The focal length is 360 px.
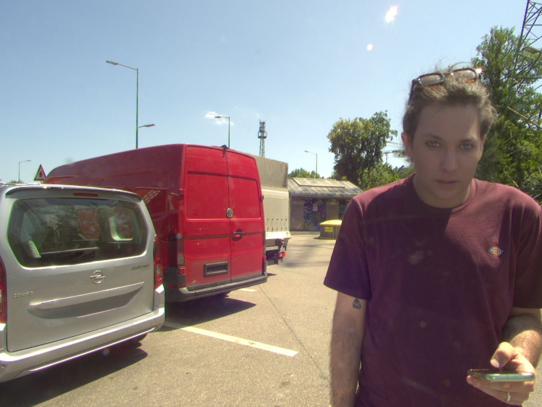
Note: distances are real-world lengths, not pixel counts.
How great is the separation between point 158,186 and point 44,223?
1985 millimetres

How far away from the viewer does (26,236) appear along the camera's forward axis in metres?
3.04

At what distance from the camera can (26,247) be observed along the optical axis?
3059 mm

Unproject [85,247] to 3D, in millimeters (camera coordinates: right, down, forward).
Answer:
(-1736, 387, 3290)

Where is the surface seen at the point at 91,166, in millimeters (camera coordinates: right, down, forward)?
(-3353, -633, 6587)

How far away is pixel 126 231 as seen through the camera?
375cm

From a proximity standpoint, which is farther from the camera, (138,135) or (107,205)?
(138,135)

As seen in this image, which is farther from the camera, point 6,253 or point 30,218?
point 30,218

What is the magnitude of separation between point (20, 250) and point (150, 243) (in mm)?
1251

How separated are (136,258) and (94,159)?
11.8ft

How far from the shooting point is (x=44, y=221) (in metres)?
3.37

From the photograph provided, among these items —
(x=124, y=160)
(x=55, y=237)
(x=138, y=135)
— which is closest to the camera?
(x=55, y=237)

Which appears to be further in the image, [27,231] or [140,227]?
[140,227]

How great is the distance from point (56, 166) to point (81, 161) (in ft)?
3.15

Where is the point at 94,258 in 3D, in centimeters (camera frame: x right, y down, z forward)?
(-168, 49, 332)

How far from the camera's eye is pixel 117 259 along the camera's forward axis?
354 centimetres

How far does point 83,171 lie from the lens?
6743 mm

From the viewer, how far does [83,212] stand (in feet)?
10.9

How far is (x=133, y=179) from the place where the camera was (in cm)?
567

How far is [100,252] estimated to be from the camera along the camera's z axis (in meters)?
3.41

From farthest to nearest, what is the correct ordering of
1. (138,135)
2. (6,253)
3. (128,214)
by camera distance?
(138,135)
(128,214)
(6,253)

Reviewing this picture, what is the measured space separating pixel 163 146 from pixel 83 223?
2.19 metres

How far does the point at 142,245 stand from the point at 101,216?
0.90 metres
